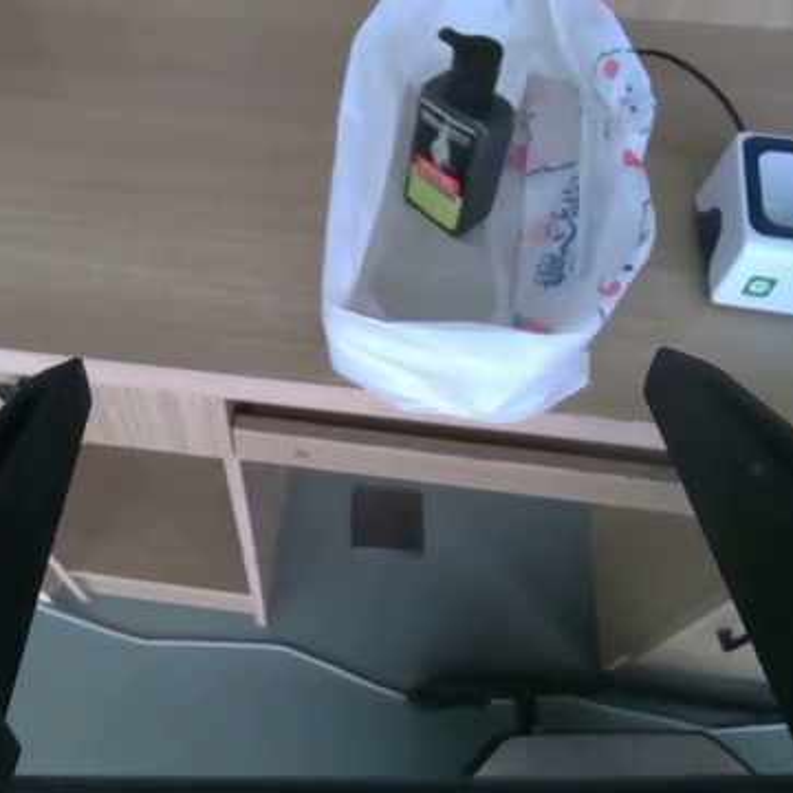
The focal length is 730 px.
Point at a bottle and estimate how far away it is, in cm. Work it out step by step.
Location: (465, 113)
Opposite edges: (416, 125), (507, 143)
Size in pixels = √((507 - 416)² + (143 - 125)²) = 93 px
Actual size ≈ 6.0 cm
Depth = focal length · actual size / size in pixels = 730 · 6.0 / 93 = 47.1 cm
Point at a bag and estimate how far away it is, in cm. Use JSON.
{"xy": [446, 333], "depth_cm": 35.7}
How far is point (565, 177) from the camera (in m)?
0.515
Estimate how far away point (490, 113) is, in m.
0.444
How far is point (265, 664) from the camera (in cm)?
102.9
